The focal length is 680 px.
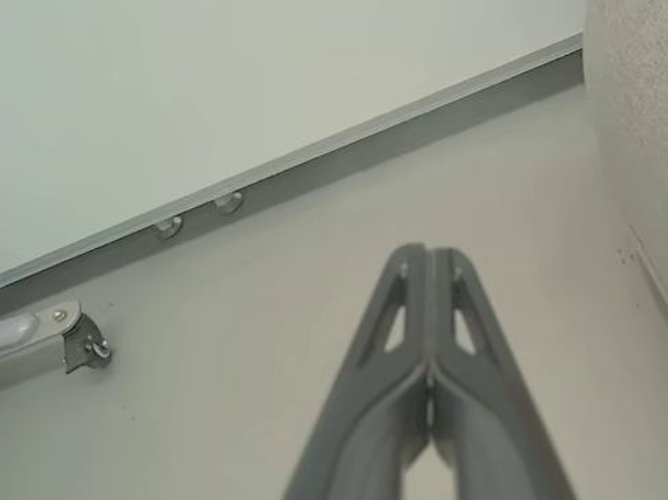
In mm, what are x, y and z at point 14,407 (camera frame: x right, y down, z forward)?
(-420, 208, 933)

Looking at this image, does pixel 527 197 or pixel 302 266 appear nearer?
pixel 527 197

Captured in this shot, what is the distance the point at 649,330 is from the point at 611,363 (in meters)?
0.04

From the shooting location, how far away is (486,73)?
0.79 m

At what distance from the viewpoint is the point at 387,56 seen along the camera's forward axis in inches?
30.34

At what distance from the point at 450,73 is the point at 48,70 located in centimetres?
44.7

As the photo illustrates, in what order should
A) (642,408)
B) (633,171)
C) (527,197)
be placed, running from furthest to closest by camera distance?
(527,197)
(642,408)
(633,171)

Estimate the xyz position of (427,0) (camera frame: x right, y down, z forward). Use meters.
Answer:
(0.100, -0.270, 0.723)

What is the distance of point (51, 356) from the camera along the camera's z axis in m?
0.93

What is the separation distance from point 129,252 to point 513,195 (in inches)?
23.32

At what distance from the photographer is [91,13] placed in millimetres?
731

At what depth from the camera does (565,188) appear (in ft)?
2.36

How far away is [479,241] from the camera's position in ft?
2.38

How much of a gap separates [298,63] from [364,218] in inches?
7.88

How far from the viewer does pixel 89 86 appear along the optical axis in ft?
2.60

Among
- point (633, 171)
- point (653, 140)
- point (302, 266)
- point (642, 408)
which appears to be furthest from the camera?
point (302, 266)

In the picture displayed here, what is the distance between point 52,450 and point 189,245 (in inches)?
12.52

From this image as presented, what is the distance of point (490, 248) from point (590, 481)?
278 mm

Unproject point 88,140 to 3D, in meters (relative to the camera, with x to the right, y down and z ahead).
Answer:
(-0.290, -0.132, 0.842)

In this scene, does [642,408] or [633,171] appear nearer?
[633,171]

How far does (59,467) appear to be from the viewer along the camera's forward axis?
81.4 centimetres

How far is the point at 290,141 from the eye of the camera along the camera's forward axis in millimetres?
850

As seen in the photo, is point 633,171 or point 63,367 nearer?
point 633,171
